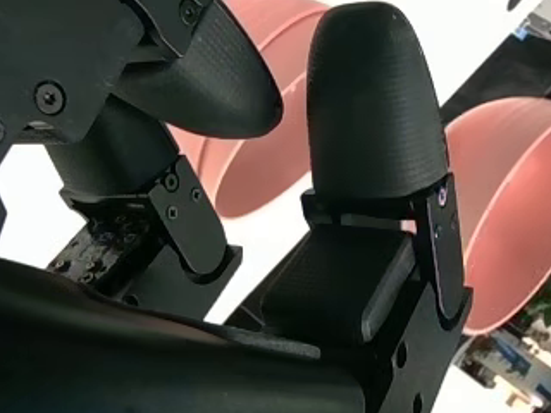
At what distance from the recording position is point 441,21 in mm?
593

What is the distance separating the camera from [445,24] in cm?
60.7

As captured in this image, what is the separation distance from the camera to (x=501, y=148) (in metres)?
0.302

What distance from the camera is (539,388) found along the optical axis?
4.831 m

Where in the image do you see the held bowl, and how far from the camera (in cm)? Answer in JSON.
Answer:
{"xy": [519, 212], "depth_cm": 37.8}

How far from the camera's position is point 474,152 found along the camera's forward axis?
1.031 feet

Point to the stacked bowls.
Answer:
(286, 126)

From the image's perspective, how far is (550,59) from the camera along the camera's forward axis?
3.492 feet

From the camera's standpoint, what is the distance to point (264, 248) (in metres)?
0.570
